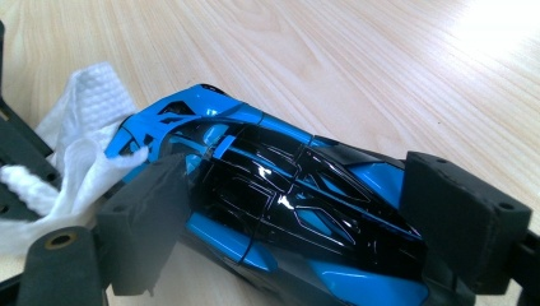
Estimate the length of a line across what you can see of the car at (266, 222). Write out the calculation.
Real size ≈ 6.3 cm
Edge pixels: (245, 277), (303, 130)
Apparent size = √((303 − 245)² + (277 − 130)²) = 158 px
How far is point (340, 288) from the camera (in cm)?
8.3
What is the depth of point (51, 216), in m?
0.098
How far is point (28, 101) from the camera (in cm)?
16.9
